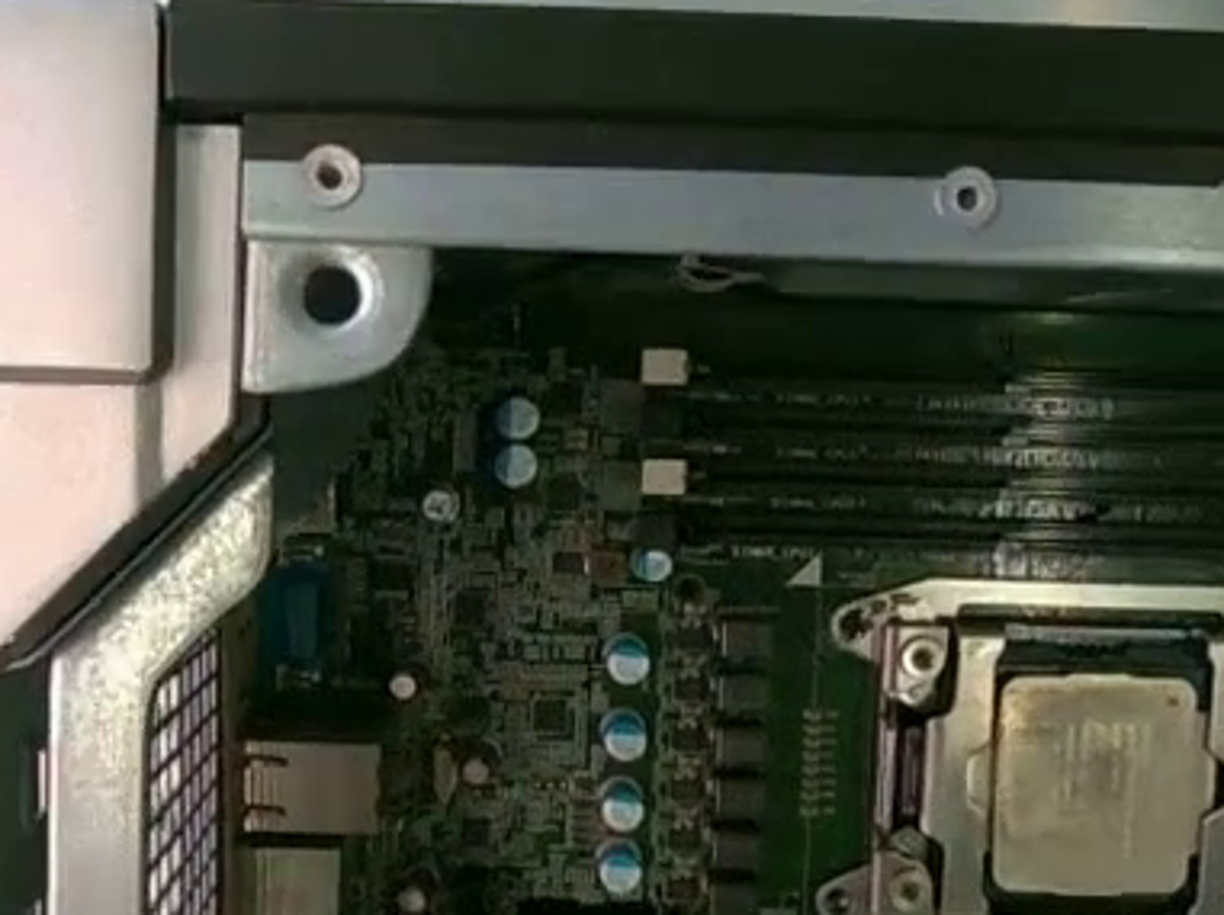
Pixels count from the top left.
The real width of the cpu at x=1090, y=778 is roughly 1.7in.
